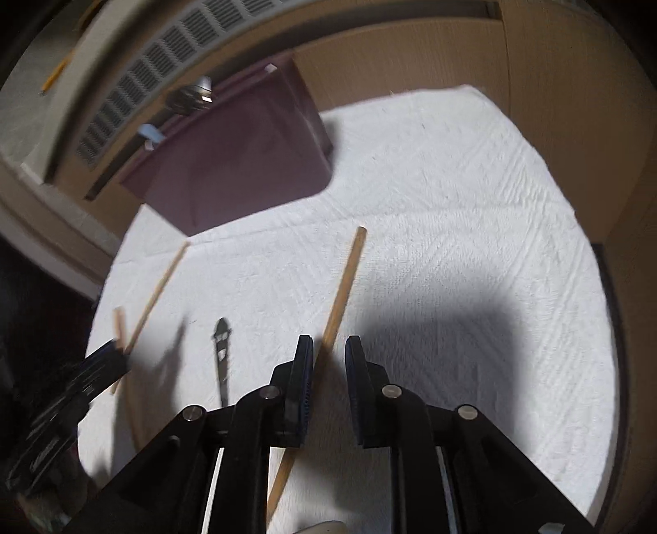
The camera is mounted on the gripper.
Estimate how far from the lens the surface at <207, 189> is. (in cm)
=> Its depth is about 18.4 cm.
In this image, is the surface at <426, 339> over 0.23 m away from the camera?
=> no
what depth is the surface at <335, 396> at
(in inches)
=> Estimated at 4.6 in.
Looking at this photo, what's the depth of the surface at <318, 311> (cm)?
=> 14.3 cm, roughly.
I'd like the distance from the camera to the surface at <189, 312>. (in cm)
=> The surface at <189, 312> sits about 18.8 cm away.
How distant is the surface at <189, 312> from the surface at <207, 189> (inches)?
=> Best guess: 4.1 in.
